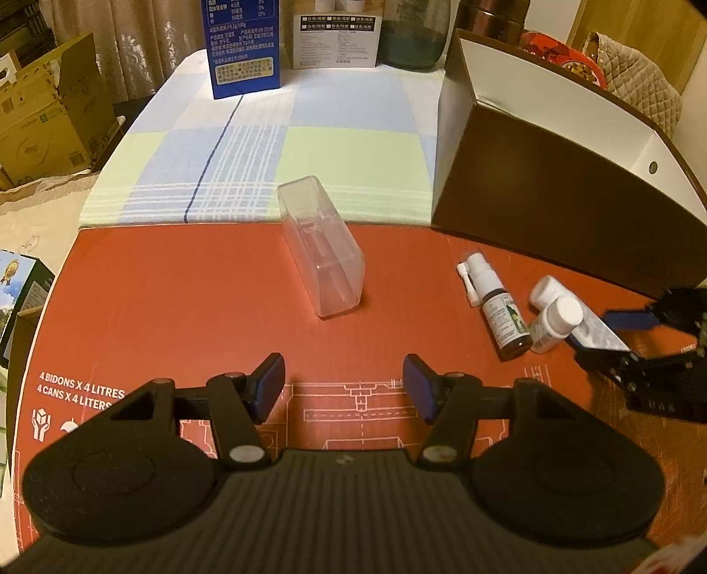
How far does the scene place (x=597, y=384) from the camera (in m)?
0.201

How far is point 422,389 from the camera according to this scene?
4.30 inches

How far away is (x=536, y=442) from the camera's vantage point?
5.7cm

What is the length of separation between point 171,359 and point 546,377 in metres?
0.269

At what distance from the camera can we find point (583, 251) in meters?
0.238

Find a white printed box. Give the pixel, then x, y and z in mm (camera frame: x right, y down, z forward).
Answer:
(335,39), at (-13, -351, 388)

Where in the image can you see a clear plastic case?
(322, 251)

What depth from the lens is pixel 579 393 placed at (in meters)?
0.197

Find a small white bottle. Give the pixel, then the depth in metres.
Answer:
(554, 322), 0.187 metres

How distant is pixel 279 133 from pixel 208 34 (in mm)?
164

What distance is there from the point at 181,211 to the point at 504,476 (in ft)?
0.956

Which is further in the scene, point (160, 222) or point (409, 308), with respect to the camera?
point (160, 222)

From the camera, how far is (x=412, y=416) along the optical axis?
0.188 m

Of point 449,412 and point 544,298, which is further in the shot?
point 544,298

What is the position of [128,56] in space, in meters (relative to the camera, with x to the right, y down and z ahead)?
(-0.990, -1.027, 0.997)

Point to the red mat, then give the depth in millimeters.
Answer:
(176, 287), 224 millimeters

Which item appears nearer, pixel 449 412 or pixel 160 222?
pixel 449 412

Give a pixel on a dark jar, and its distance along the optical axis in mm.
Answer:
(415, 35), 394 mm

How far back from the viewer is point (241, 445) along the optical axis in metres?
0.063

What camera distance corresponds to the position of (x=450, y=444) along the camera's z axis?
0.208ft

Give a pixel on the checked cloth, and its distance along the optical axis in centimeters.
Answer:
(309, 149), 31.5 centimeters

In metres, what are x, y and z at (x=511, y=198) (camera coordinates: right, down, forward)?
(0.126, -0.061, 0.220)

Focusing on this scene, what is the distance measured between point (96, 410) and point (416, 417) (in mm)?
216
